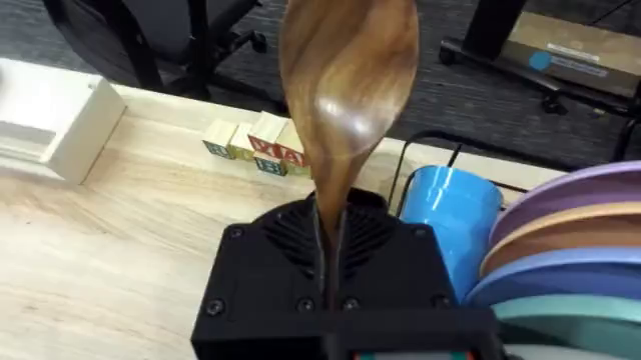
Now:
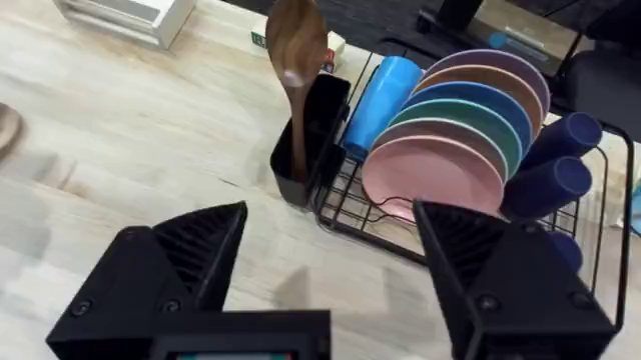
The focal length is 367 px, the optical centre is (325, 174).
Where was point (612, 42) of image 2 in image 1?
out of view
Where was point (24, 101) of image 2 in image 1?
out of view
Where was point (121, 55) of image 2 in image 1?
[12, 203]
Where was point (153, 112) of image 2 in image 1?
[50, 299]
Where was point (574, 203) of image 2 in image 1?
out of view
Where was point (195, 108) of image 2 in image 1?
[118, 282]
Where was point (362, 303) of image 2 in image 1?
out of view
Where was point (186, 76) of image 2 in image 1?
[107, 225]
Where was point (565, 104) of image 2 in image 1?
out of view
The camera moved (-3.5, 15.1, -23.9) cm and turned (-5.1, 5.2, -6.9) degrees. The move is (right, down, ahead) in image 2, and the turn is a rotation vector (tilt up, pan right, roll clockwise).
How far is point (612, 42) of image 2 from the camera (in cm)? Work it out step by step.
In image 1: out of view, so can't triangulate
Depth by eye ≈ 128.4 cm
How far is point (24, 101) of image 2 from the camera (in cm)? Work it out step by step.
In image 1: out of view, so can't triangulate
Depth by eye ≈ 55.1 cm
